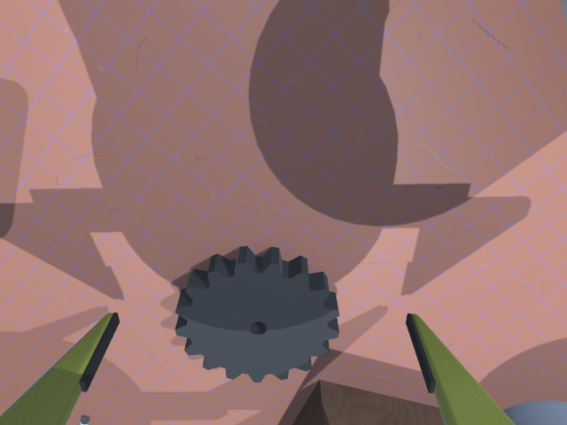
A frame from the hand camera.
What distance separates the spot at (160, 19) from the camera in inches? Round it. 4 inches
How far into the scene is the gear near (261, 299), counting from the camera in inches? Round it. 5 inches
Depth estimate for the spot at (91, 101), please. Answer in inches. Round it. 4 inches
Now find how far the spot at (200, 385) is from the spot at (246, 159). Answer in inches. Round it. 4 inches
